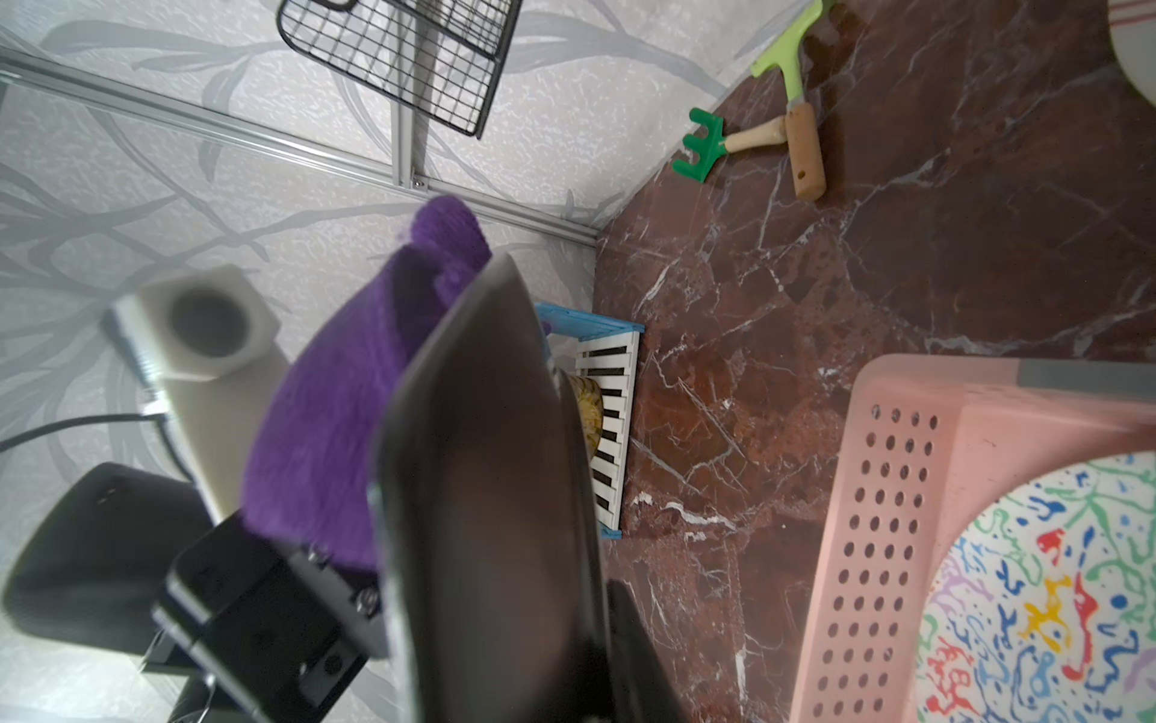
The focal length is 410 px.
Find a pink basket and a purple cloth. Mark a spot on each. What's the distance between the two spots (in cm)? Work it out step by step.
Pink basket: at (961, 428), depth ≈ 24.3 cm
Purple cloth: at (307, 470), depth ≈ 7.3 cm
Gap across the image ≈ 28.5 cm
Depth gap = 24.3 - 7.3 = 17.0 cm
Total distance = √(gap across the image² + depth gap²) = √(28.5² + 17.0²) = 33.2 cm
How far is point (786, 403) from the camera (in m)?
0.36
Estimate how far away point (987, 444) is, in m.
0.23
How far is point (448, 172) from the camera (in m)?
0.75
